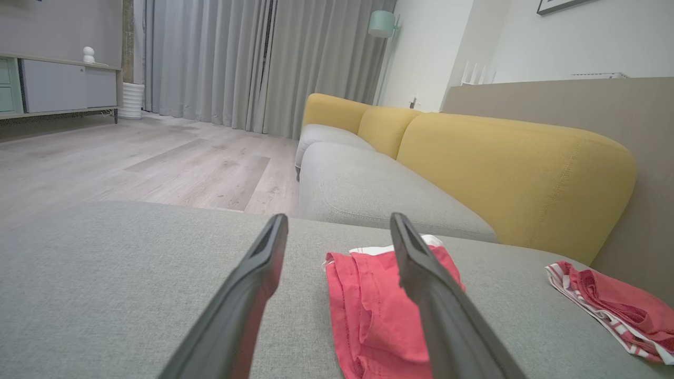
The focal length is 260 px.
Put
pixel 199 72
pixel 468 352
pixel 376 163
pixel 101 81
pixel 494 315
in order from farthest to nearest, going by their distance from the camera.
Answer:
pixel 199 72
pixel 101 81
pixel 376 163
pixel 494 315
pixel 468 352

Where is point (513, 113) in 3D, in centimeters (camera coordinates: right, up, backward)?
(85.7, 42.5, -122.8)

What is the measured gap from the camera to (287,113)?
3.50 m

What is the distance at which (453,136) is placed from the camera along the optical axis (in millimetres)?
1160

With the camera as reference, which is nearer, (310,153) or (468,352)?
(468,352)

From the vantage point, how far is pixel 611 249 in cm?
74.9

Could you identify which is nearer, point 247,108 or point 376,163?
point 376,163

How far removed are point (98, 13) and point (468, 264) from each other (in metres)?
3.45

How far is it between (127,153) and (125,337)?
194.1cm

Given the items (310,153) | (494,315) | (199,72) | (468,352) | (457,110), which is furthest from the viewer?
(199,72)

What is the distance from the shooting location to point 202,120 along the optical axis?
11.013 feet

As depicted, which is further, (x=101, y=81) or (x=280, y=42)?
(x=280, y=42)

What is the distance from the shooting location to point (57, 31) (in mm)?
1817

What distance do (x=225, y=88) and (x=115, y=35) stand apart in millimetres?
1162

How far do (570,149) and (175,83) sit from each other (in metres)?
3.87

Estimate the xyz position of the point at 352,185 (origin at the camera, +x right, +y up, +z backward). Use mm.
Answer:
(48, 49, -789)

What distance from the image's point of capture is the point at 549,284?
40.7cm

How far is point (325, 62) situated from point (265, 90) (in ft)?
2.86

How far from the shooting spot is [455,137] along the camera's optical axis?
114.2cm

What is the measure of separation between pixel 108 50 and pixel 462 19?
314.6 cm

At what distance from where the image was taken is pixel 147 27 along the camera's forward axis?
113.10 inches

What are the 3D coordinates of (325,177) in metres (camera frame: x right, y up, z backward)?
(-0.038, 0.080, -0.874)

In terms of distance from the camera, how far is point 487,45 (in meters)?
1.74
